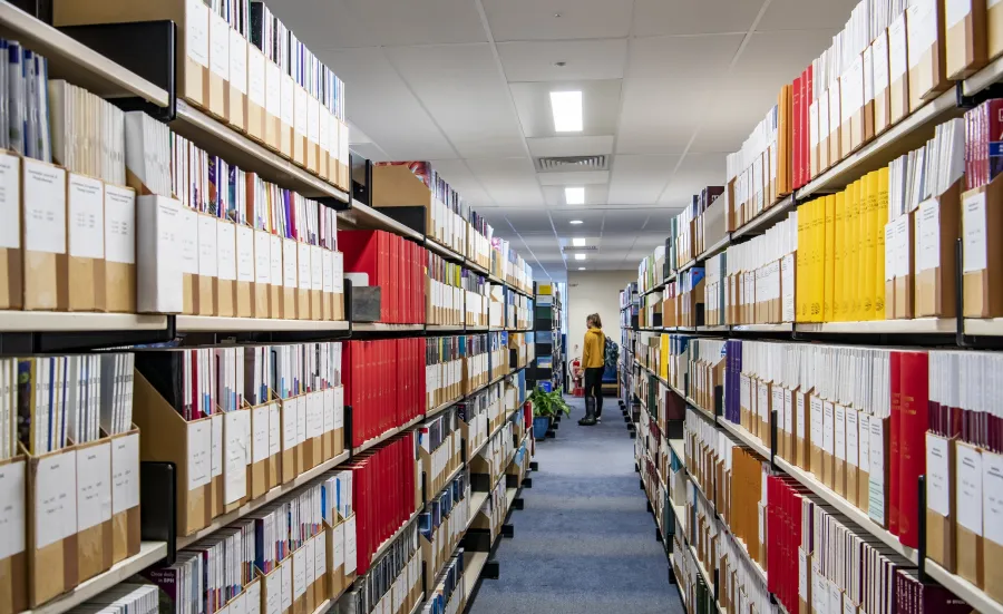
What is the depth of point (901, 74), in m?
1.325
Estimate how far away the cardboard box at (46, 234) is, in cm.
94.3
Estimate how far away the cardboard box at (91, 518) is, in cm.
102.2
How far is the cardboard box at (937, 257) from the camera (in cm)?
114.6
